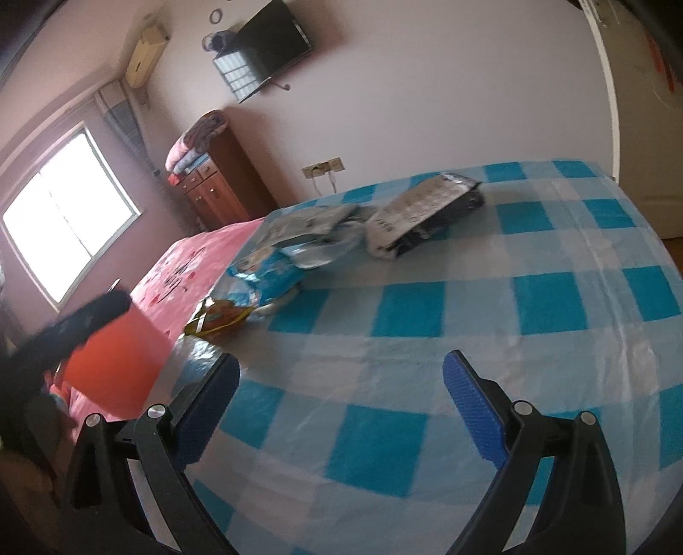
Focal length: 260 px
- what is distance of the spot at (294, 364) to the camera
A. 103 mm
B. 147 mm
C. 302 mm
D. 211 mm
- D
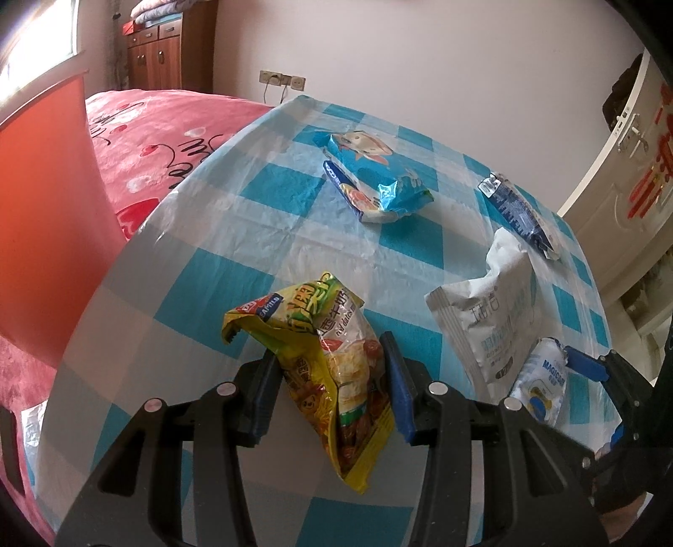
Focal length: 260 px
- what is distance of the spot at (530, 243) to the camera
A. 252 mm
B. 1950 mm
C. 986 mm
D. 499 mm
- A
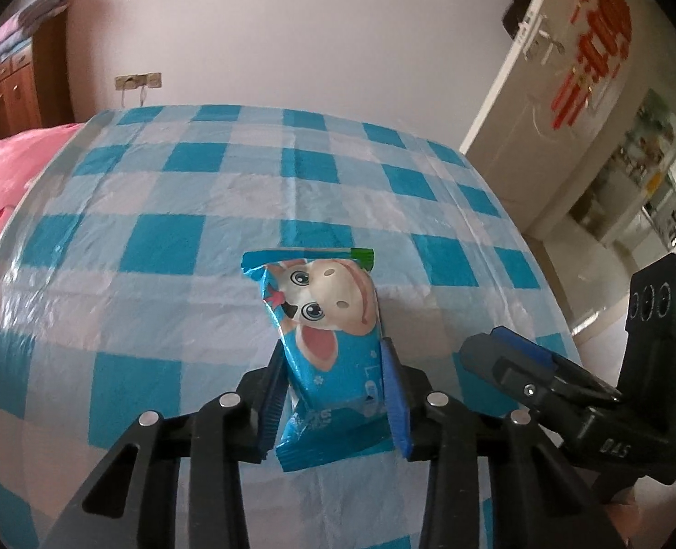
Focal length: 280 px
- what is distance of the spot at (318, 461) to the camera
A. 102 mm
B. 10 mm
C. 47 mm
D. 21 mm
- A
